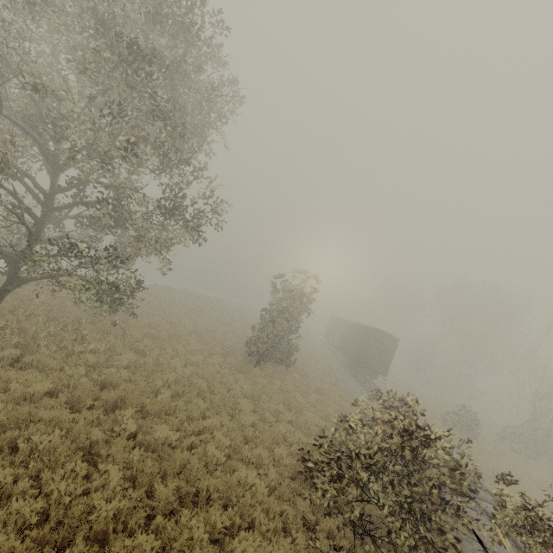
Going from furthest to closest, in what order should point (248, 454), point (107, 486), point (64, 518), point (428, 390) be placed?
1. point (428, 390)
2. point (248, 454)
3. point (107, 486)
4. point (64, 518)

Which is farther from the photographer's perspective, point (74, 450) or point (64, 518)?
point (74, 450)

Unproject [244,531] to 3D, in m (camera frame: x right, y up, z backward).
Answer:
(-0.71, -5.72, -6.19)

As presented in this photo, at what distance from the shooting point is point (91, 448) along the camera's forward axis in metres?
6.70

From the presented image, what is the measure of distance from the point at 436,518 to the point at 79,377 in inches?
426

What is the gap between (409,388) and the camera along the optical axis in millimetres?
33781

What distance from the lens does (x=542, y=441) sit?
72.4 ft

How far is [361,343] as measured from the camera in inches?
1011

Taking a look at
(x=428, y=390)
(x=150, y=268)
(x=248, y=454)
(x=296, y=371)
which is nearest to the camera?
(x=248, y=454)

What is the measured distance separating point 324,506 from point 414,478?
2.73 meters

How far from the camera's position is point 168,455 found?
737 centimetres

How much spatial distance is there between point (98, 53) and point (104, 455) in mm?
9620

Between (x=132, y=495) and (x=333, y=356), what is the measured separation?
31172mm

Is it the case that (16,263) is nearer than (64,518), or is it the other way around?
(64,518)

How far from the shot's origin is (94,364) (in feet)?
34.5

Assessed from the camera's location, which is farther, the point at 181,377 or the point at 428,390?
the point at 428,390

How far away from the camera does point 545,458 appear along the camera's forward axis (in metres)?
23.1

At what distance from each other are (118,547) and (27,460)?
2995 millimetres

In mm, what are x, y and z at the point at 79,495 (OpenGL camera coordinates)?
(-3933, -4363, -5508)

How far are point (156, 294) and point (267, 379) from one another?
19948mm

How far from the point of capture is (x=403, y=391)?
95.1ft
